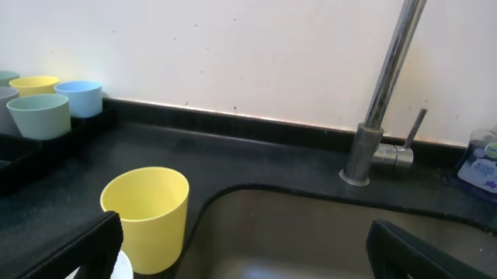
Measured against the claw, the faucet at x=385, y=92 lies right.
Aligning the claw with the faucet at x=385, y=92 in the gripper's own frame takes 7.3 in right and 1.2 in down.
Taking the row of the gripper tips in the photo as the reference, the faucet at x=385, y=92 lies above it.
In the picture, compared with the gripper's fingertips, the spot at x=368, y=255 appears lower.
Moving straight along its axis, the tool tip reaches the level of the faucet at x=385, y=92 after 10.5 in.
